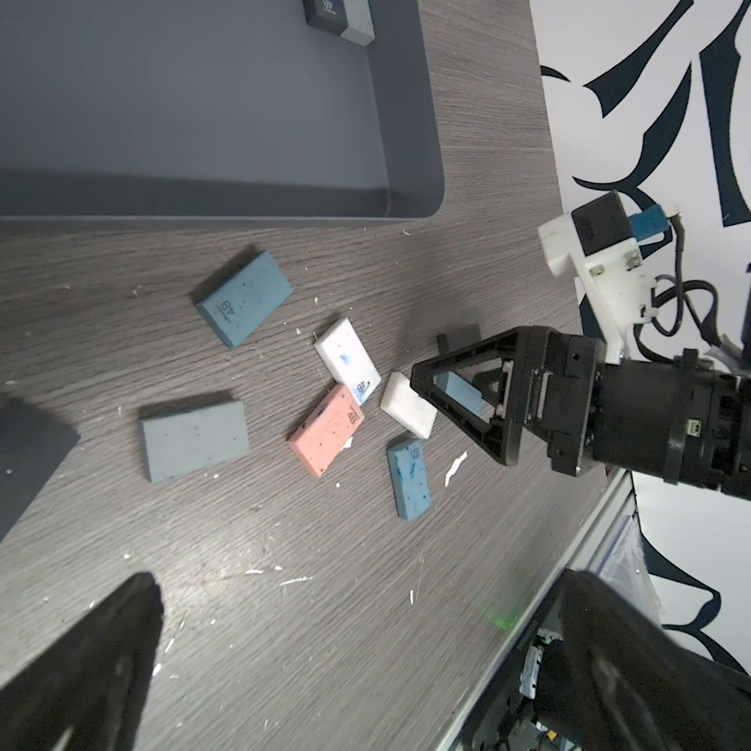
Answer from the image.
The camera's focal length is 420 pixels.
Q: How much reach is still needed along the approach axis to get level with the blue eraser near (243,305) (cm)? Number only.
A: 13.2
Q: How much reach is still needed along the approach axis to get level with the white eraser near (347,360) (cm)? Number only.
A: 16.1
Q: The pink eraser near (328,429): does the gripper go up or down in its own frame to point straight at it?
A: down
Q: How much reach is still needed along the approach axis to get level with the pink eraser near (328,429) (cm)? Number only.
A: 13.2
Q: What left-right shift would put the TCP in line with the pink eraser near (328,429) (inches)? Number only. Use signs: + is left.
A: +0.6
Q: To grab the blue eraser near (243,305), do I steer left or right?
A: left
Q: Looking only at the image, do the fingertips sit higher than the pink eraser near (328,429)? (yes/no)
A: no
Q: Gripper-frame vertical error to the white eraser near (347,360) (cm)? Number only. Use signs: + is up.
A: -2.4
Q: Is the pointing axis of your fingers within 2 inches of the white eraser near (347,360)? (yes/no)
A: yes
